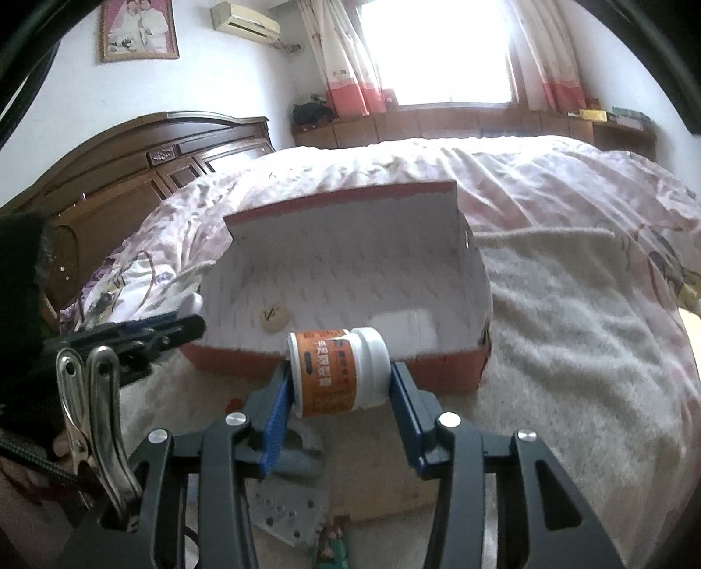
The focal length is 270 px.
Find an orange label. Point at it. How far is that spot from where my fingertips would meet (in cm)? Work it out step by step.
Where the fingertips would meet: at (341, 373), depth ≈ 12.9 cm
Orange label: at (327, 364), depth ≈ 10.6 cm
Ahead = object depth - fingertip depth = 10.6 - 12.9 = -2.3 cm
Right of the fingertips ≈ -0.6 cm
Down from the fingertips ≈ -1.1 cm
Total distance = √(ahead² + right² + down²) = √((-2.3)² + (-0.6)² + (-1.1)²) = 2.6 cm
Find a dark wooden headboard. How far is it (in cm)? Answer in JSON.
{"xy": [132, 168], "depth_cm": 82.4}
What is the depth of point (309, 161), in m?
1.085
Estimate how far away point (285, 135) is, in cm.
203.1
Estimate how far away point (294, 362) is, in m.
0.107
